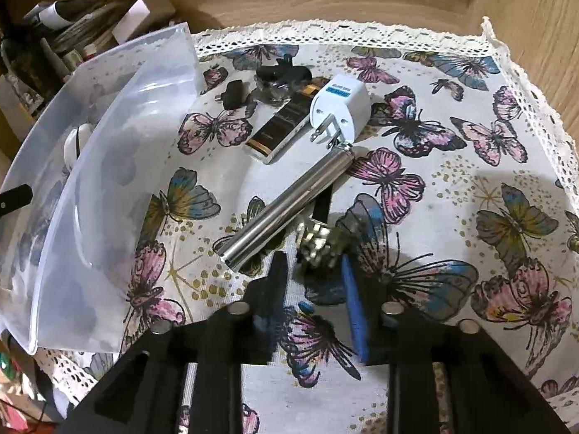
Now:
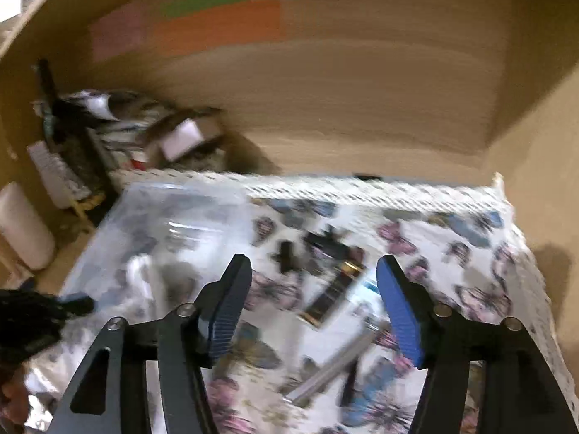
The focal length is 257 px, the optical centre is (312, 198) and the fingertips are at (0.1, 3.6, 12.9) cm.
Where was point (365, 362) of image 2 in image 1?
[335, 199]
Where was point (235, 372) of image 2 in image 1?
[163, 232]
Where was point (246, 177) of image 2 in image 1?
[197, 35]
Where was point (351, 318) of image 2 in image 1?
[314, 143]
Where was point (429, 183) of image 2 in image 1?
[406, 25]
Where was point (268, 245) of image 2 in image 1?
[216, 89]
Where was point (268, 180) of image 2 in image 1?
[221, 34]
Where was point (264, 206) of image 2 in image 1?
[215, 58]
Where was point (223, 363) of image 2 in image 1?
[152, 224]
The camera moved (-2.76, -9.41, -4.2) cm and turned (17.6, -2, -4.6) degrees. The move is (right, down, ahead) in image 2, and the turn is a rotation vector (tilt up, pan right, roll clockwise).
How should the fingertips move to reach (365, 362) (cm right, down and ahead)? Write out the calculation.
In image 1: (335, 199)
Lens distortion: too large to triangulate
Depth ≈ 18.6 cm
Right of the camera ≈ 4.6 cm
Down from the camera ≈ 14.2 cm
Offset = (right, down, depth) − fingertips = (4.6, 14.2, 18.6) − (0.1, 3.6, 12.9) = (4.5, 10.6, 5.7) cm
Would closing now pinch that exact spot? no
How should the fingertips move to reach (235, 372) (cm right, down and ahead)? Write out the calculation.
In image 1: (163, 232)
Lens distortion: noticeable, but triangulation still works here
Corrected for the turn = (163, 232) rotated by (-17.6, 2, 4.6) degrees = (157, 304)
Parallax in x = 157 − 235 = -78 px
Pixels from centre = 157 − 312 = -155 px
Depth = (focal length × move right − pixels from centre × move ahead) ÷ parallax = (257 × (-2.76) − (-155) × (-4.2)) ÷ (-78) = (-709.32 − 651) ÷ (-78) = -1360.32 ÷ (-78) = 17.4 cm
Right of the camera ≈ -6.5 cm
Down from the camera ≈ 14.8 cm
Offset = (right, down, depth) − fingertips = (-6.5, 14.8, 17.4) − (0.1, 3.6, 12.9) = (-6.6, 11.2, 4.5) cm
Would closing now pinch that exact spot? no
